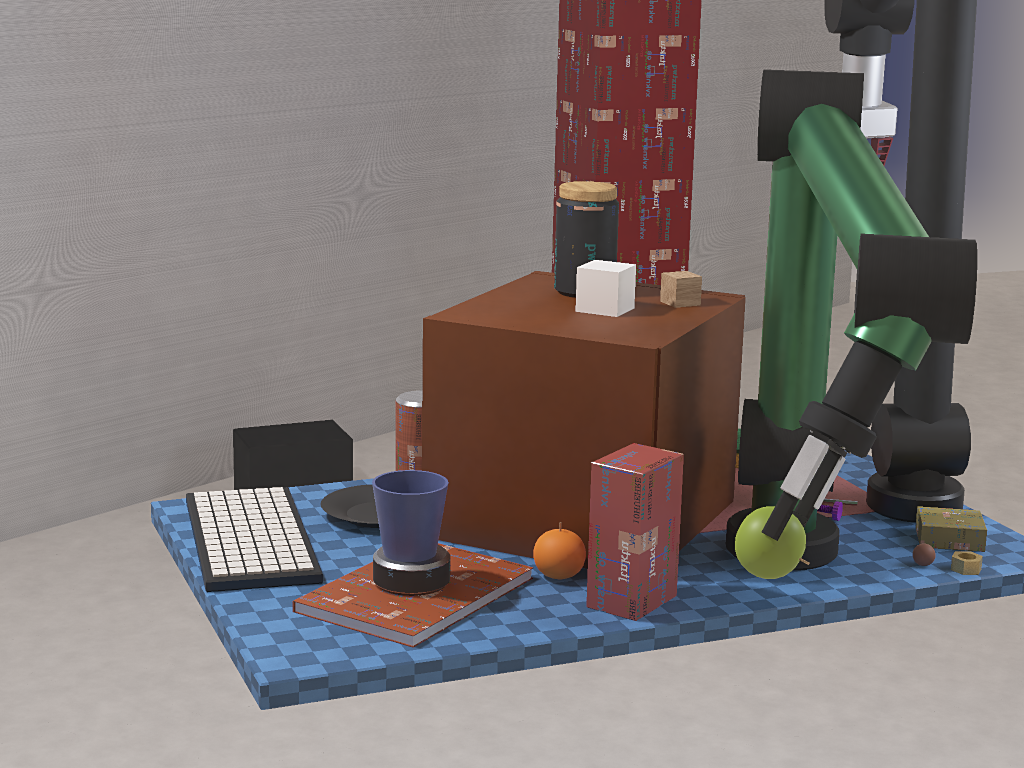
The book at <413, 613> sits 6.0 ft from the camera.
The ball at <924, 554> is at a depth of 6.6 ft.
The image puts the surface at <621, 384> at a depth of 6.3 ft.
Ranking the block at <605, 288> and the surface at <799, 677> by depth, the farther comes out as the surface at <799, 677>.
